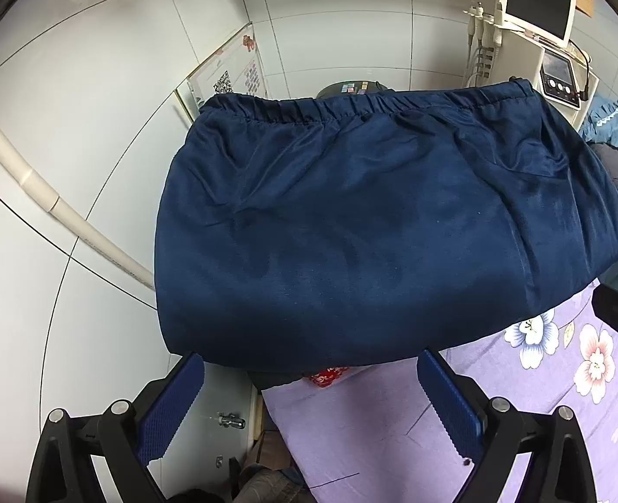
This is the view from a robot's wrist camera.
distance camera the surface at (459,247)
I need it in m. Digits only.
0.163

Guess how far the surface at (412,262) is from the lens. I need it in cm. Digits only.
16.0

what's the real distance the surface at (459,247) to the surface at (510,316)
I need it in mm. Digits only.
76

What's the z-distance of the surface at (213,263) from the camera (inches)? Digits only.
6.6

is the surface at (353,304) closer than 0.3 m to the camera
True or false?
True

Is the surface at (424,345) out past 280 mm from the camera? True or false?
False

